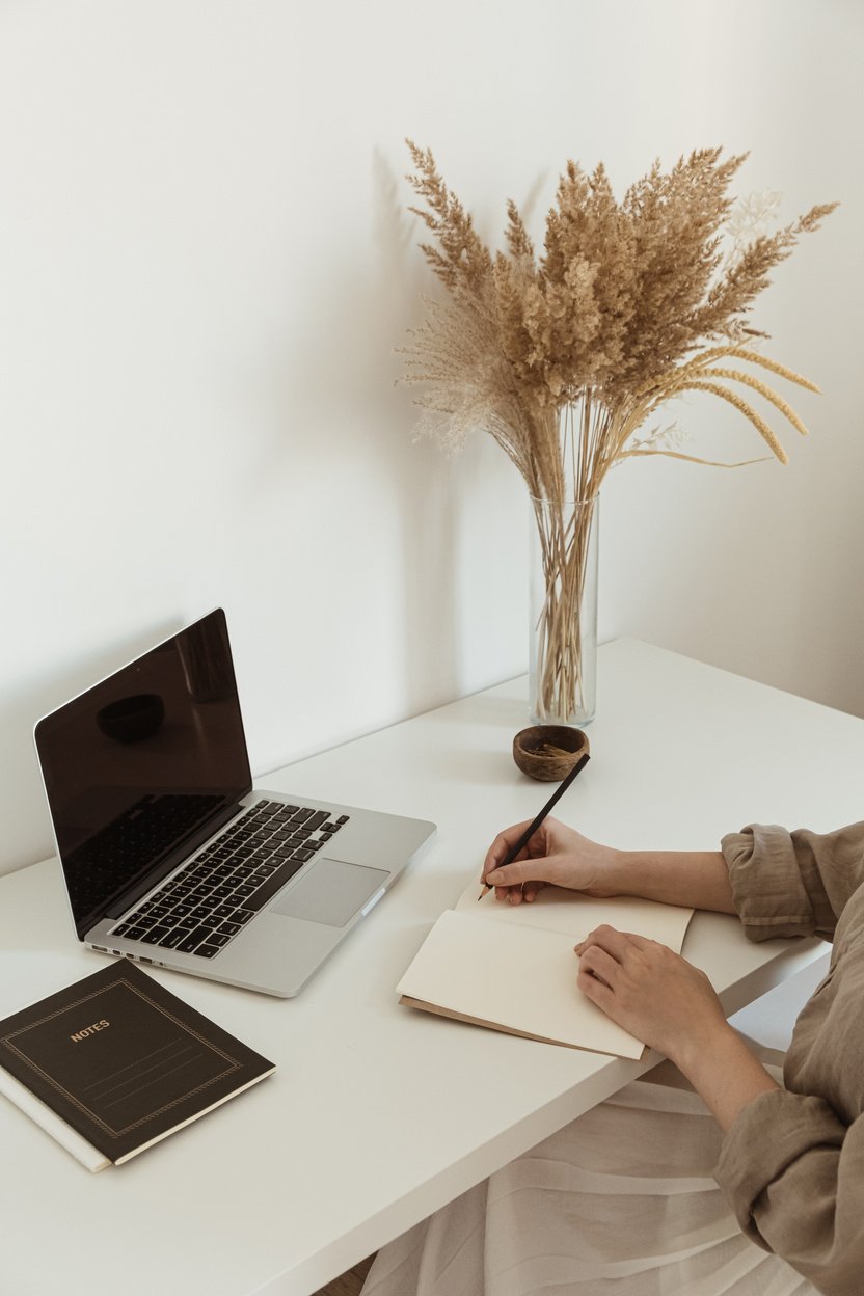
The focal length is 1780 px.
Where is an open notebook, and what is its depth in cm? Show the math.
Position in the image: (529, 965)
Opposite edges: (399, 982), (679, 949)
Size in pixels = √((679 − 399)² + (982 − 949)²) = 282 px
Actual size ≈ 24.5 cm
Distance = focal length × actual size / size in pixels = 1780 × 24.5 / 282 = 154.6 cm
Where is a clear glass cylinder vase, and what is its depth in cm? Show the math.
Position in the image: (562, 611)
Opposite edges: (562, 722), (565, 502)
Size in pixels = √((565 − 562)² + (722 − 502)²) = 220 px
Actual size ≈ 24.2 cm
Distance = focal length × actual size / size in pixels = 1780 × 24.2 / 220 = 195.8 cm
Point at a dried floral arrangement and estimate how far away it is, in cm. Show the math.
Position in the image: (592, 343)
Opposite edges: (534, 711), (697, 152)
Size in pixels = √((697 − 534)² + (711 − 152)²) = 582 px
Actual size ≈ 58.0 cm
Distance = focal length × actual size / size in pixels = 1780 × 58.0 / 582 = 177.4 cm
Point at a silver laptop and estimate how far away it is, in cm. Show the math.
Position in the image: (203, 830)
Opposite edges: (70, 701), (330, 950)
Size in pixels = √((330 − 70)² + (950 − 701)²) = 360 px
Actual size ≈ 33.4 cm
Distance = focal length × actual size / size in pixels = 1780 × 33.4 / 360 = 165.1 cm
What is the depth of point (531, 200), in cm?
195.8
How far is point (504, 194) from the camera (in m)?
1.932
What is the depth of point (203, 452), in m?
1.750
